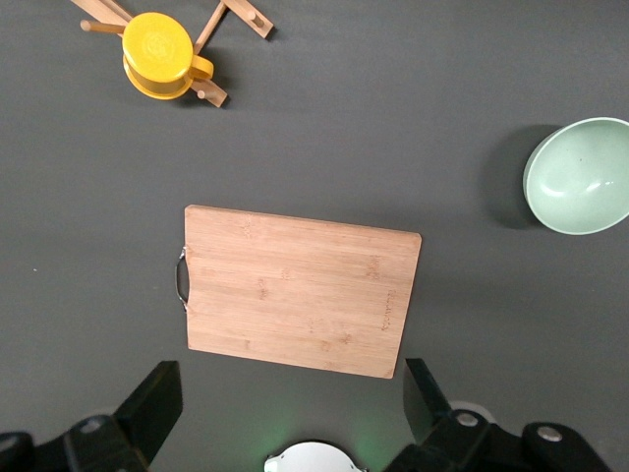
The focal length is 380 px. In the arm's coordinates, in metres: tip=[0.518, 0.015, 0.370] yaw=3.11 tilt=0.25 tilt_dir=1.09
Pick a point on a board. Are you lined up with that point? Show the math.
Board: at (289, 290)
Going straight down, the gripper lands at: (339, 201)
Gap right in the picture ≈ -0.072 m
Gap up in the picture ≈ -0.130 m
Picture right, in the arm's axes = (cos(yaw), sin(yaw)) = (cos(3.11), sin(3.11)) = (-1.000, 0.032)
Picture up, in the arm's axes = (-sin(yaw), cos(yaw)) = (-0.032, -1.000)
Move = gap right * picture right + gap up * picture up = -0.072 * (-1.000, 0.032) + (-0.130) * (-0.032, -1.000) = (0.076, 0.128) m
New position = tip + move = (0.518, 0.015) + (0.076, 0.128) = (0.594, 0.143) m
Distance to move = sqrt(0.076^2 + 0.128^2) = 0.149 m
Lined up (within 0.02 m)? 0.149 >= 0.02, so no
